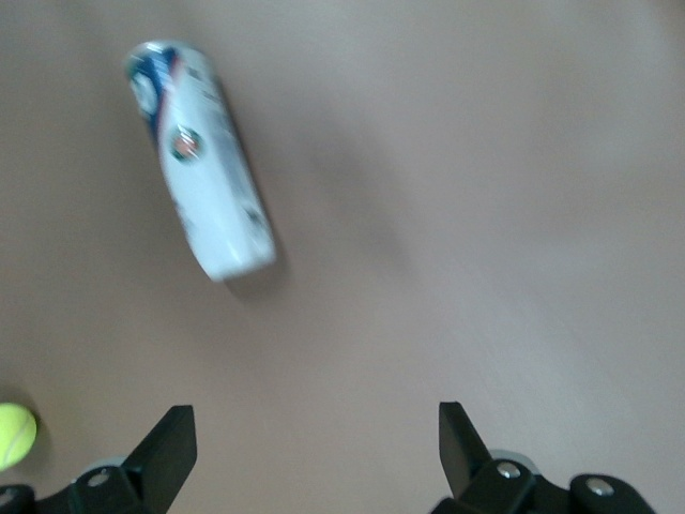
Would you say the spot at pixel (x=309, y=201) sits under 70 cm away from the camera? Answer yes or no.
yes

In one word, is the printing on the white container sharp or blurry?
Blurry

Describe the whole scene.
A mostly white can-like container with blue and red markings lies on its side on a plain brownish-grey surface. A yellow-green tennis ball is partly visible at the left edge. Two black gripper fingers reach in from the bottom of the picture.

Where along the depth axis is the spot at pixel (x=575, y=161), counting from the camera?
about 37.8 cm

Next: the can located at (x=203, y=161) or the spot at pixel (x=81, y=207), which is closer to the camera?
the can located at (x=203, y=161)

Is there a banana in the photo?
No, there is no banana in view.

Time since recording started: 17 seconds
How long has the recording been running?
The recording has been running for 17 seconds.

